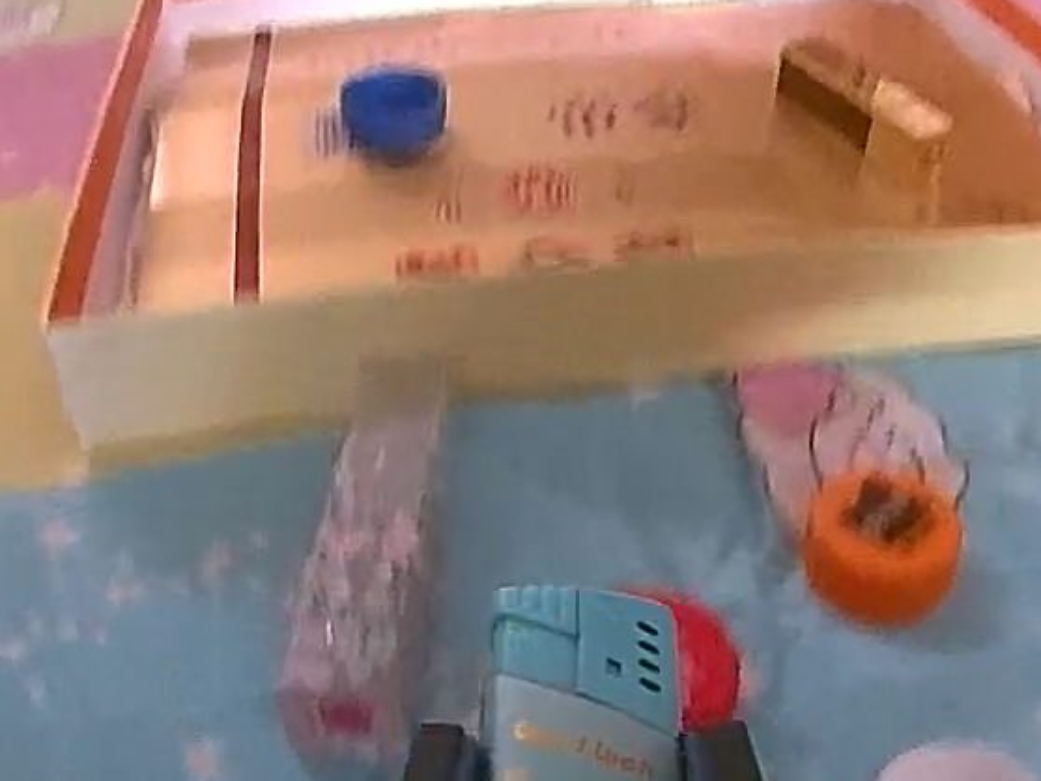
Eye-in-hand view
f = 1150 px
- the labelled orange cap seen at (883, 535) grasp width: 3.0 centimeters
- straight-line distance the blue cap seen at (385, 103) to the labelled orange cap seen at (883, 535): 19.3 centimeters
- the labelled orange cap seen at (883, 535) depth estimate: 20.8 centimeters
